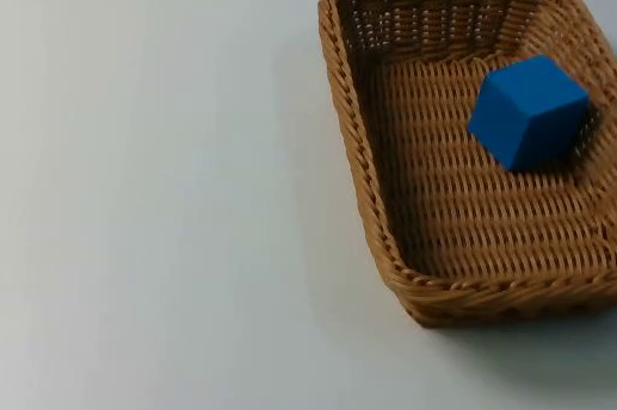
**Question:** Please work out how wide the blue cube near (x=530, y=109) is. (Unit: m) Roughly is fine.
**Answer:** Looks like 0.08 m.

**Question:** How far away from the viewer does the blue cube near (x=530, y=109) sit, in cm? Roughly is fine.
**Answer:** Close to 49 cm.

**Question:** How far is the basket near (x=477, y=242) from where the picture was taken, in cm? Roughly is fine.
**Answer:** It's 49 cm away.

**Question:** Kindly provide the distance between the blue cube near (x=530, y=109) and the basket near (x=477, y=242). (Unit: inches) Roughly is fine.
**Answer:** approx 4 in

